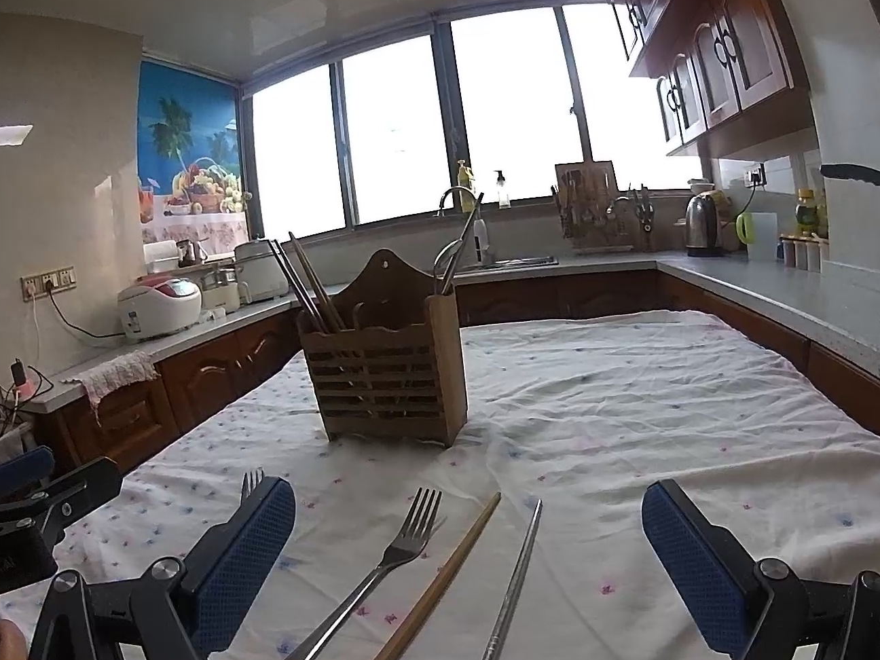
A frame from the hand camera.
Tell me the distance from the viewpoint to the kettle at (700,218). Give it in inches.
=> 49.4in
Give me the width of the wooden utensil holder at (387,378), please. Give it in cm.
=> 15.5cm
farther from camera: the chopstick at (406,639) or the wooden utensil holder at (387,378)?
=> the wooden utensil holder
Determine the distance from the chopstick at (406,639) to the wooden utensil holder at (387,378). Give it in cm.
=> 24.0cm
